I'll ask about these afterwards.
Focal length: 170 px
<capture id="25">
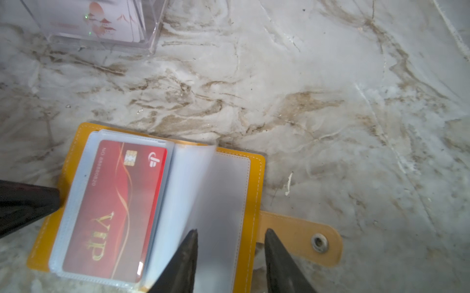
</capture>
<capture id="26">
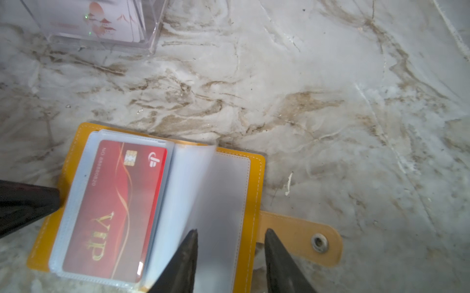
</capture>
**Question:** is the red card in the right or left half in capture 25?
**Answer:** Left.

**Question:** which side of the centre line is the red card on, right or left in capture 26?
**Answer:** Left.

